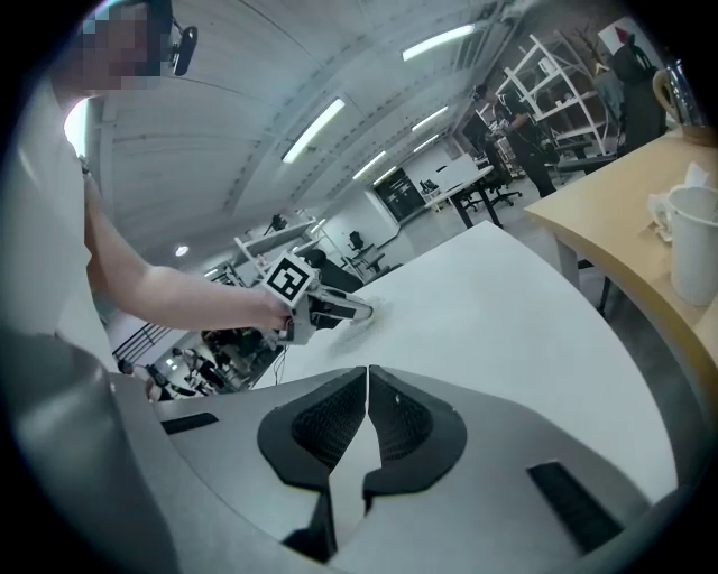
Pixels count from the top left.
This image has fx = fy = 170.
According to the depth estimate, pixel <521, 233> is 144 cm from the camera.
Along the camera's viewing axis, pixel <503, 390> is 10 cm out.
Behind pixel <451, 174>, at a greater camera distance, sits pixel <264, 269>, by 49 cm.
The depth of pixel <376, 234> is 565 cm.
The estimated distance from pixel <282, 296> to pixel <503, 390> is 29 cm.
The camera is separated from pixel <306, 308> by 26 cm.
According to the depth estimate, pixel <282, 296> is 25 cm from the camera.
